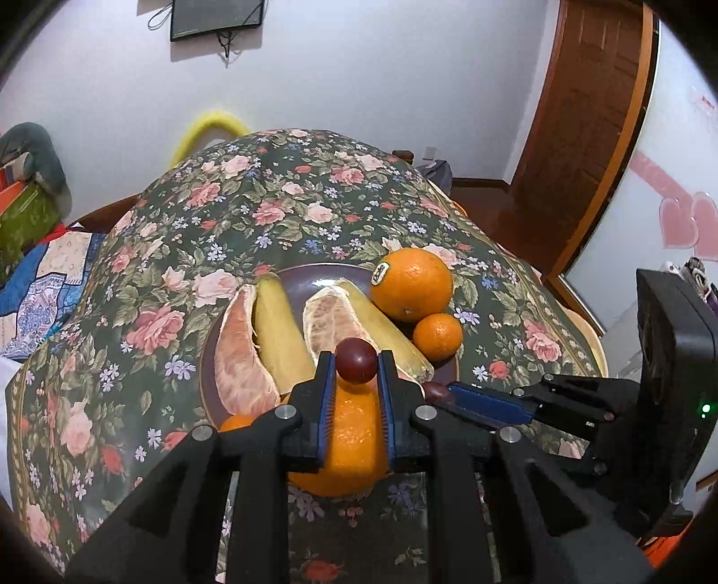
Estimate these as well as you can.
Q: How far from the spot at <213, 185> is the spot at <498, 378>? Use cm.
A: I'd say 47.5 centimetres.
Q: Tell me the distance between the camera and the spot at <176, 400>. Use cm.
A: Close to 15.8 centimetres.
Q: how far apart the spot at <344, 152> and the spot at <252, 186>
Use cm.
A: Roughly 21.3 centimetres.
